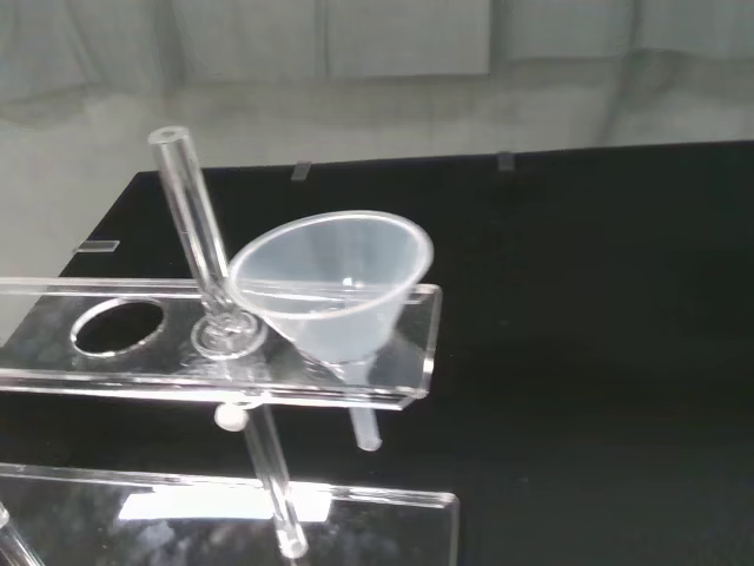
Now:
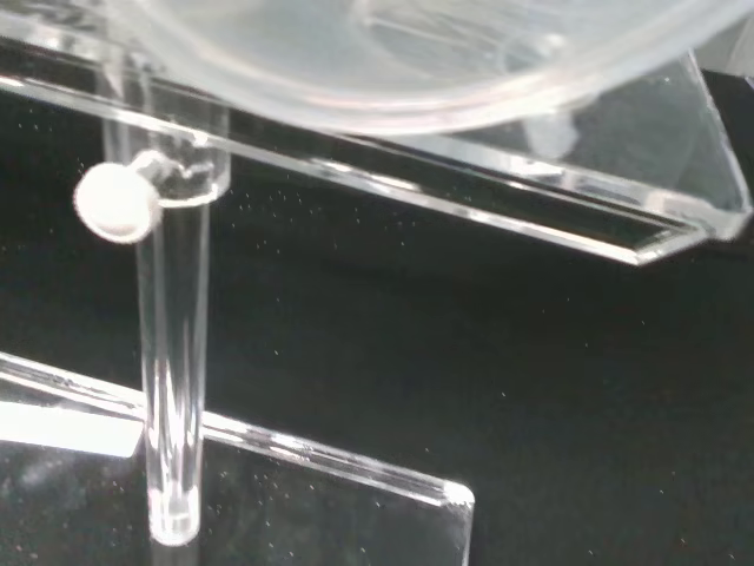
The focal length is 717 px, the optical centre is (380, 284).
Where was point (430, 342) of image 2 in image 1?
[474, 451]
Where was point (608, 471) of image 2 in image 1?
[597, 530]
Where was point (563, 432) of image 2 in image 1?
[567, 505]
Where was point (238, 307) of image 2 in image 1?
[346, 445]
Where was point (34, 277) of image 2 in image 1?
[224, 446]
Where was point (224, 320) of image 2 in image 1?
[338, 456]
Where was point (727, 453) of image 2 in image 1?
[691, 505]
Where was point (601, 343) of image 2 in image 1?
[602, 431]
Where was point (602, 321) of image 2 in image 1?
[604, 412]
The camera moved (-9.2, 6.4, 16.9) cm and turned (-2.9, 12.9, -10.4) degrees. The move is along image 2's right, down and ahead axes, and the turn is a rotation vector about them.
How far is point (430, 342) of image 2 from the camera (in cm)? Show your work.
Match in image 1: (474, 451)
Lens distortion: small
Corrected for the turn = (474, 451) rotated by (2.9, -12.9, 10.4) degrees = (284, 413)
Parallax in x = 284 - 430 = -146 px
Pixels from centre = 284 - 380 = -96 px
Depth = (focal length * move right - pixels from centre * move ahead) / parallax = (717 * (-9.2) - (-96) * 16.9) / (-146) = (-6596.4 - (-1622.4)) / (-146) = -4974 / (-146) = 34.1 cm
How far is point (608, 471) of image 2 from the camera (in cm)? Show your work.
Match in image 1: (597, 530)
Lens distortion: small
Corrected for the turn = (597, 530) rotated by (2.9, -12.9, 10.4) degrees = (386, 502)
Parallax in x = 386 - 608 = -222 px
Pixels from centre = 386 - 380 = 6 px
Depth = (focal length * move right - pixels from centre * move ahead) / parallax = (717 * (-9.2) - 6 * 16.9) / (-222) = (-6596.4 - 101.4) / (-222) = -6697.8 / (-222) = 30.2 cm
